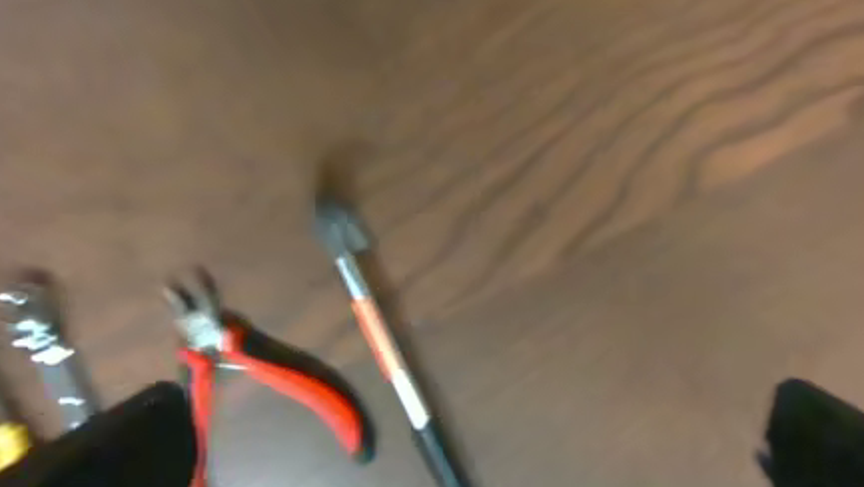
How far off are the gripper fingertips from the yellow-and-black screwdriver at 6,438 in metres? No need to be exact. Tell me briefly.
0.25 m from the fingertips.
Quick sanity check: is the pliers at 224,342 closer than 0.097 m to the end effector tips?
no
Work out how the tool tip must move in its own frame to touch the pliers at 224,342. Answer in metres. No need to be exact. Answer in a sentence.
The gripper should go 0.10 m left, 0.10 m down and 0.15 m forward.
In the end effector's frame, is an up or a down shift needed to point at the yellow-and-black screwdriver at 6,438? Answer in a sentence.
It's down in the gripper's frame.
